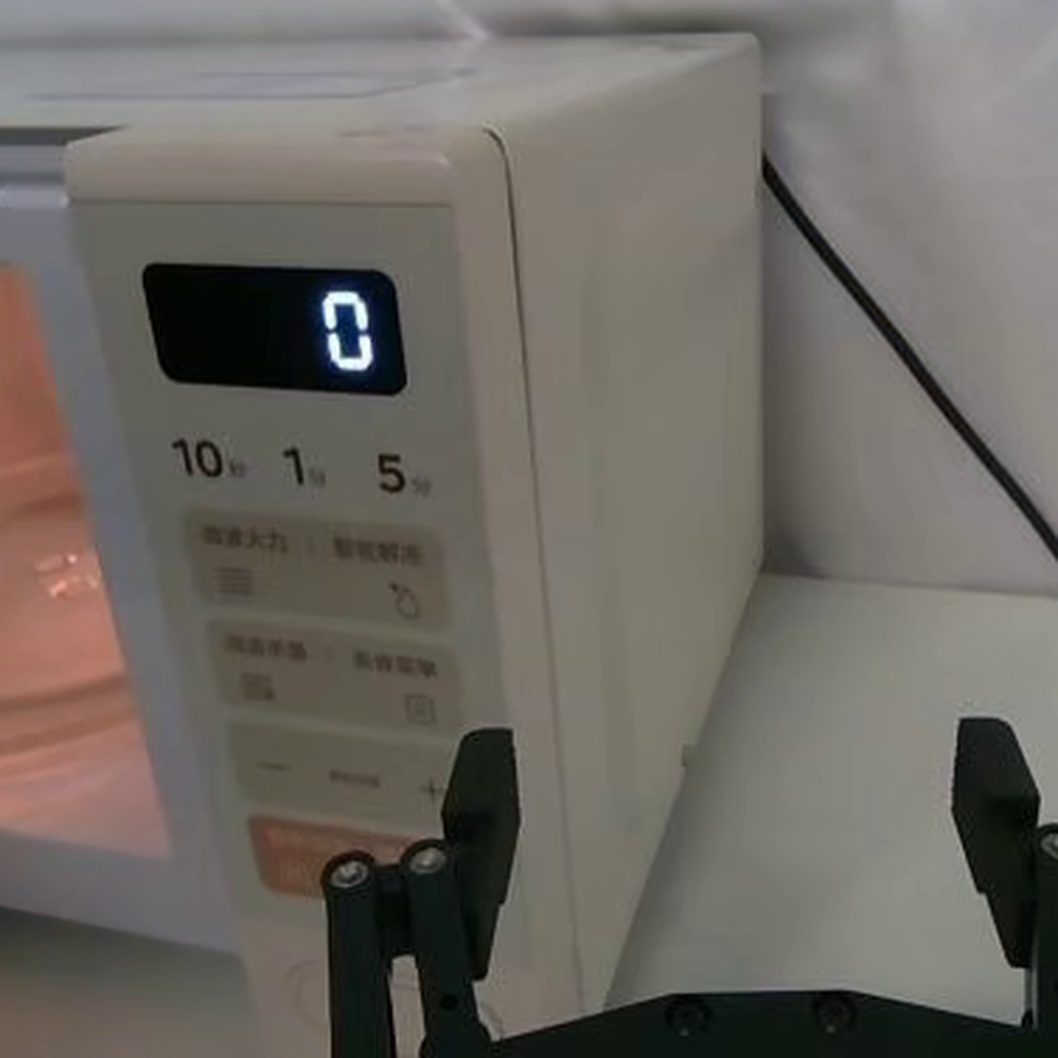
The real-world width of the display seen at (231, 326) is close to 2 centimeters.
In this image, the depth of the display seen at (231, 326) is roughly 21 centimeters.
